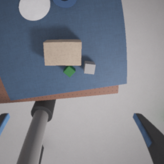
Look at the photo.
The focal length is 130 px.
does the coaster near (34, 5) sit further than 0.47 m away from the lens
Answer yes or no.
no

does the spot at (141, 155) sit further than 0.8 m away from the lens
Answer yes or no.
yes

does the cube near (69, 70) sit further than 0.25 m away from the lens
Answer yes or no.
yes

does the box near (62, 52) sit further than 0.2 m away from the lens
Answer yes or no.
yes

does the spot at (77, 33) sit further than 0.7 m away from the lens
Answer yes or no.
no

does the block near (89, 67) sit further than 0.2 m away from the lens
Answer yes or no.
yes

